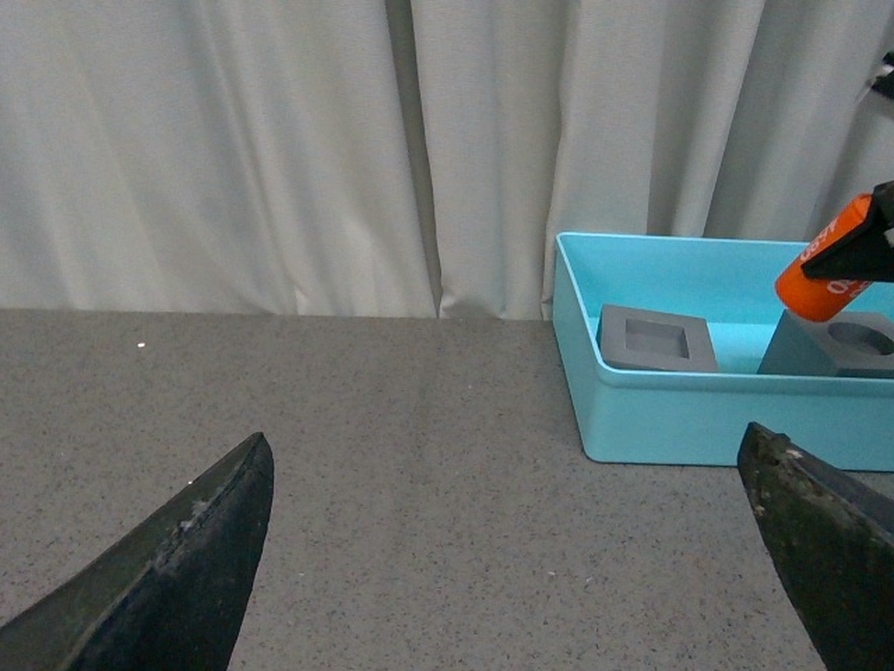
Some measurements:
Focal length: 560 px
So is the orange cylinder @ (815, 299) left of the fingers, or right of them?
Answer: right
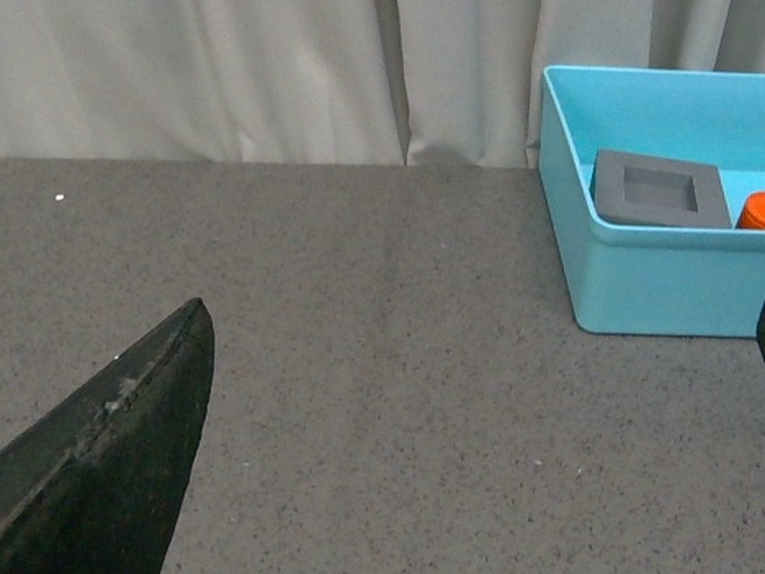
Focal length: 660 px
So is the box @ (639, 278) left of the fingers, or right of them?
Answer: right
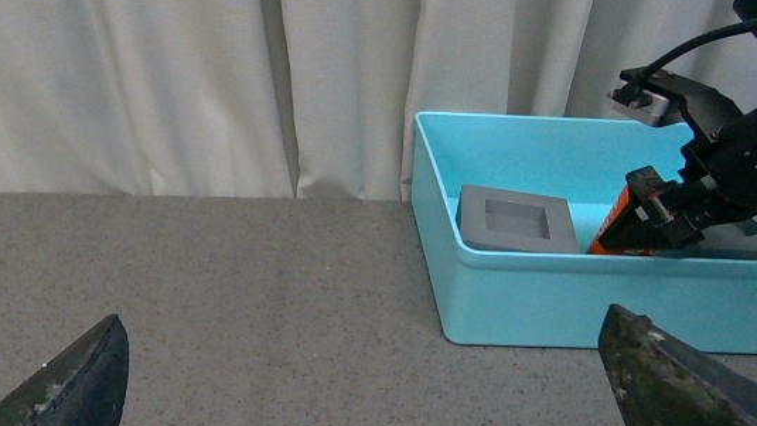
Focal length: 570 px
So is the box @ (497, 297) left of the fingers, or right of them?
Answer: right
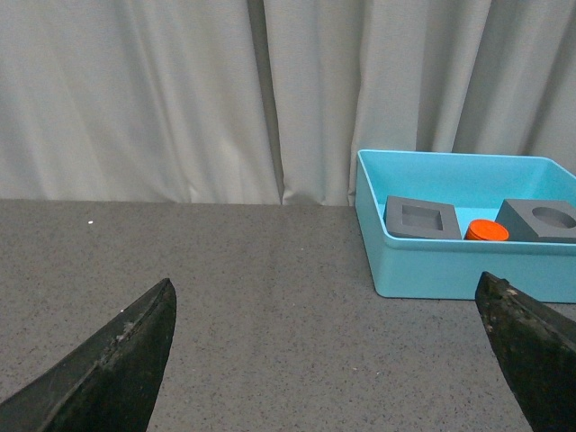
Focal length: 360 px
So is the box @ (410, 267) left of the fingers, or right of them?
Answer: right
